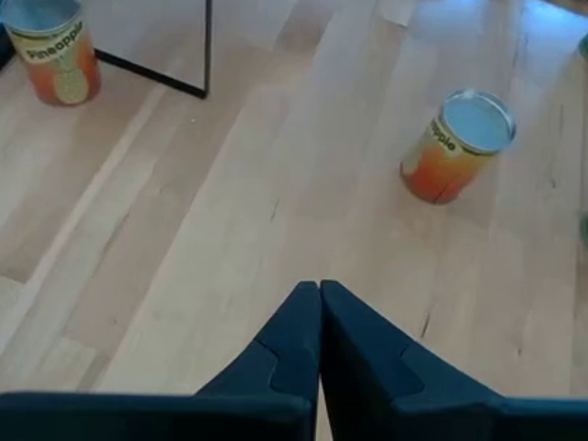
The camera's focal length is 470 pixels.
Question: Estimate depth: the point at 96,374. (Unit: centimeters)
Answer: 36.1 centimeters

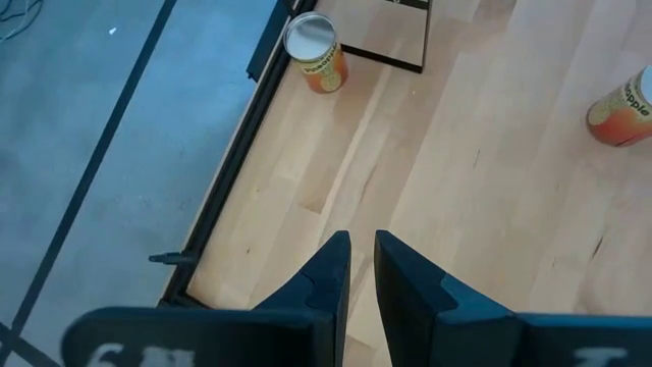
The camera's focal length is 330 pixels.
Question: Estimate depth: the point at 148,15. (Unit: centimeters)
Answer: 170.4 centimeters

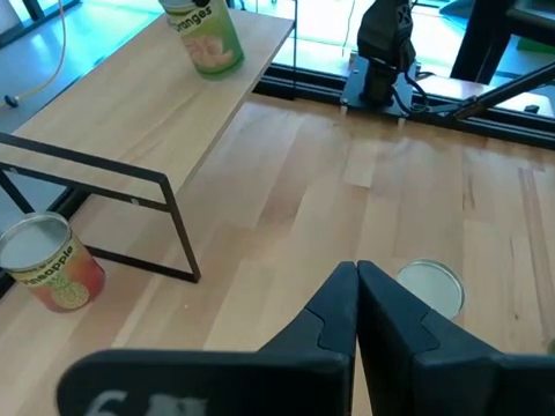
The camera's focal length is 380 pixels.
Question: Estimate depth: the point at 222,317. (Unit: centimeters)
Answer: 43.6 centimeters

